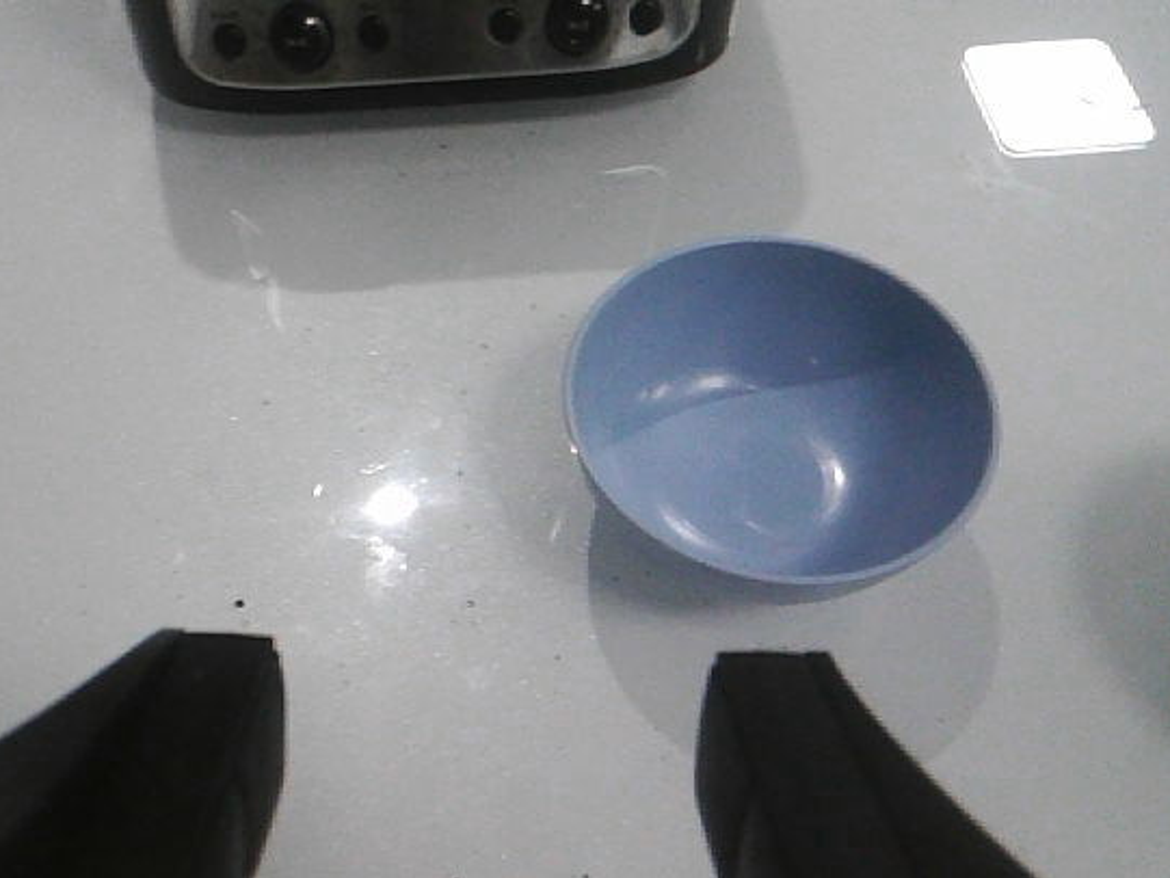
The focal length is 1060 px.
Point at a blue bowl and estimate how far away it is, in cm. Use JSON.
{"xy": [777, 409], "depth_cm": 39.1}
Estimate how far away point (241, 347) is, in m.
0.42
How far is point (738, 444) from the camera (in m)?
0.39
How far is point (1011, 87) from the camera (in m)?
0.49
